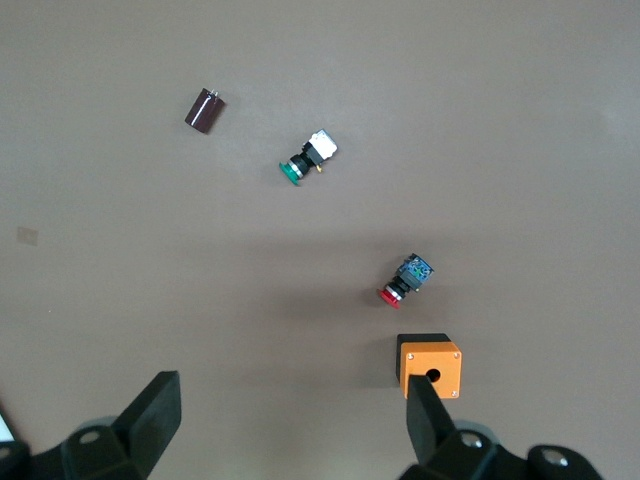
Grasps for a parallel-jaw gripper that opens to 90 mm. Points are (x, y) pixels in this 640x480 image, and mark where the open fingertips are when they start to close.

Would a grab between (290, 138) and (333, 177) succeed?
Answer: Yes

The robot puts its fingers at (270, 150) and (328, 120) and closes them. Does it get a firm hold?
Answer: No

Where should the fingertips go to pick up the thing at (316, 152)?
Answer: [[295, 142], [324, 176]]

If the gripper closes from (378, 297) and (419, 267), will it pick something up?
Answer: No

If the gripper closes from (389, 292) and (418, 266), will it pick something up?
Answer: No

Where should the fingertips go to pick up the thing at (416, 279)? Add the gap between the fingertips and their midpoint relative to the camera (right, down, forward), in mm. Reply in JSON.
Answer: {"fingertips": [[380, 299], [424, 256]], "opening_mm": 90, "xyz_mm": [116, 53, 565]}

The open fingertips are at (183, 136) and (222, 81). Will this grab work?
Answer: Yes

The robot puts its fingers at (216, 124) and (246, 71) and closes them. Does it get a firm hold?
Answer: No

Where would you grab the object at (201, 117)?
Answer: [[190, 101], [222, 122]]

